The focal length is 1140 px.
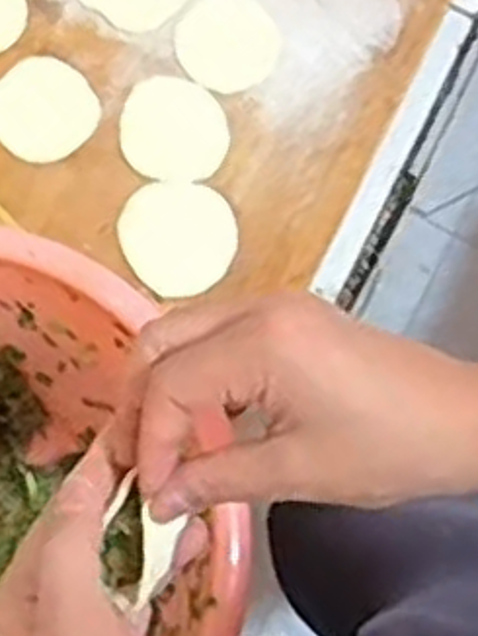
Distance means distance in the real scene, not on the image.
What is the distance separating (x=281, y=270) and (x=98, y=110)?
14.0 cm

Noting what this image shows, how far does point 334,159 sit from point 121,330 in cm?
17.7

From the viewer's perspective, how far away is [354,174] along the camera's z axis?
658 mm

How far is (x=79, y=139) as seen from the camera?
640 millimetres

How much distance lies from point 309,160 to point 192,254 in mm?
89

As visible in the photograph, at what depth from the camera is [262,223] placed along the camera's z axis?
2.110 ft

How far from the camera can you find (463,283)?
1404mm

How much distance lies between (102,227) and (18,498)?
0.503ft

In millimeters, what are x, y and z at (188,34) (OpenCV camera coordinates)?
(-29, -168, 660)

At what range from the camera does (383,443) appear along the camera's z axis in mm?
367

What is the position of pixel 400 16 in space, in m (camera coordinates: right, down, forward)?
(0.097, -0.180, 0.675)

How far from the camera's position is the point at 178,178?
2.101ft

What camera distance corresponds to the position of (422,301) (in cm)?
141.2

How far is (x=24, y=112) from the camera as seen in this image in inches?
25.15

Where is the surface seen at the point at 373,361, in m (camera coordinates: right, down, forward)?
(0.042, 0.013, 0.364)

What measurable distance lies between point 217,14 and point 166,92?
6.0 cm

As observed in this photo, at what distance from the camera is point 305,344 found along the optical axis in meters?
0.358
